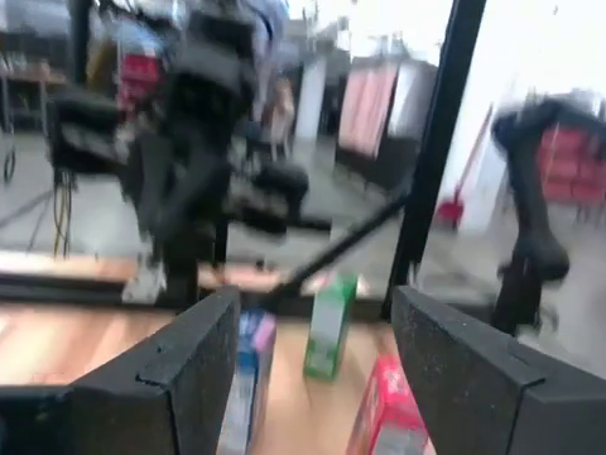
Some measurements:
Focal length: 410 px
<question>Give the two-axis move, ignoring depth, that centers the gripper on the blue cereal box located at 244,417. In centimetres, please.</question>
<answer>left 4.5 cm, then down 24.3 cm</answer>
<question>From the fingertips, how far forward (along the gripper axis) is the blue cereal box located at 244,417 (centimetres)?</question>
<answer>20.7 cm</answer>
<question>Is the red box located at 390,431 rightward of where the gripper currently is?</question>
<answer>yes</answer>
<question>How far in front of the tool tip does the green box located at 333,298 sit along the approach axis, ignoring sideways offset (centimetres)?</question>
<answer>34.9 cm</answer>
